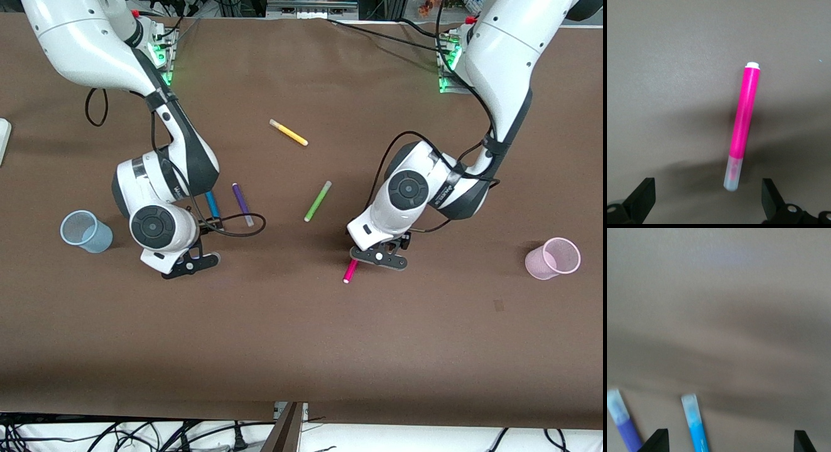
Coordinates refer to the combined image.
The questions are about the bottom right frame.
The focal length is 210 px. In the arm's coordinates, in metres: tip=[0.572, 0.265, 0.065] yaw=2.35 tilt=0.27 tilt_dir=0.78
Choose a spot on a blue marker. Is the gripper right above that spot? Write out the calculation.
Blue marker: at (698, 440)
Where the gripper would land: (737, 390)
Offset right in the image ≈ -0.046 m
Offset up in the image ≈ -0.060 m
Image right, in the arm's axes = (cos(yaw), sin(yaw)) = (cos(2.35), sin(2.35)) = (-0.703, 0.711)
Image up, in the arm's axes = (-sin(yaw), cos(yaw)) = (-0.711, -0.703)
Move = offset right · image right + offset up · image up = -0.046 · (-0.703, 0.711) + (-0.060) · (-0.711, -0.703) = (0.075, 0.009) m
New position = tip + move = (0.572, 0.265) + (0.075, 0.009) = (0.647, 0.274) m
Length of the move = √(0.075² + 0.009²) = 0.076 m
Lined up (within 0.02 m)? 0.076 ≥ 0.02, so no
